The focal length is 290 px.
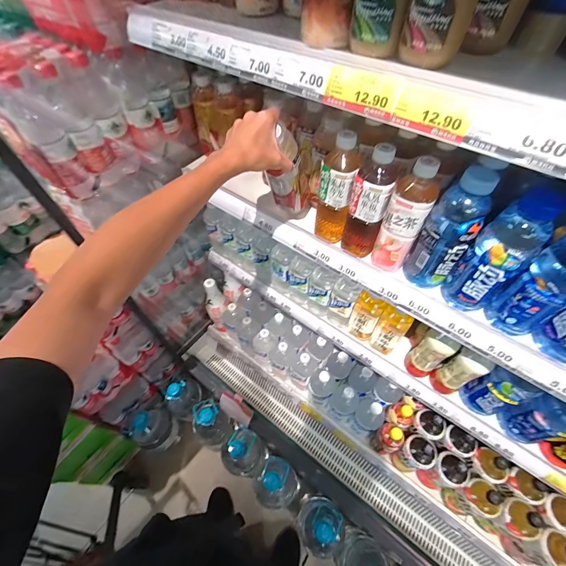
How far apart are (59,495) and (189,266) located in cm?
118.5

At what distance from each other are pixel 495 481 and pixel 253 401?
2.648ft

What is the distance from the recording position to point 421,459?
0.807m

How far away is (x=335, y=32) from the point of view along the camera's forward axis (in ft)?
1.111

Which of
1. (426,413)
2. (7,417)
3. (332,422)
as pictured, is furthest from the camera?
(332,422)

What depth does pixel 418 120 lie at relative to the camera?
1.014 ft

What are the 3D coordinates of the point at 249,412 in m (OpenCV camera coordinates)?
(-0.126, 0.478, 1.059)

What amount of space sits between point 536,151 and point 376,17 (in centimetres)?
21.3

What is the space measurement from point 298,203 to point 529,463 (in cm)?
75.5

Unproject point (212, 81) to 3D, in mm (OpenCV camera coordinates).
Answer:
(-153, -437, 621)

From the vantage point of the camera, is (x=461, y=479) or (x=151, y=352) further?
(x=151, y=352)

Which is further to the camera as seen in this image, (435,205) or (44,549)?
(44,549)

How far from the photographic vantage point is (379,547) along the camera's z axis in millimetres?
1035

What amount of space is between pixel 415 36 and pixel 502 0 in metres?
0.096

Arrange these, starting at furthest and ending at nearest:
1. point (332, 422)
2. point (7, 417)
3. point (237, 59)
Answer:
1. point (332, 422)
2. point (237, 59)
3. point (7, 417)

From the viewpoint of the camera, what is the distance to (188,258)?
1001 mm

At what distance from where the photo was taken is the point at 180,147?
73.7 cm

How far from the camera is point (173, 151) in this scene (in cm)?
73.2

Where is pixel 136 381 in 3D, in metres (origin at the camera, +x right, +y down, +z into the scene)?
(-0.586, 0.394, 1.148)

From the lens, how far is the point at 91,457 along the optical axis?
1.110 m

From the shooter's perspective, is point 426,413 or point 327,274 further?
point 426,413

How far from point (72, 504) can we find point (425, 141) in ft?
6.096

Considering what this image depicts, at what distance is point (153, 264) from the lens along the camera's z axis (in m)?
0.327
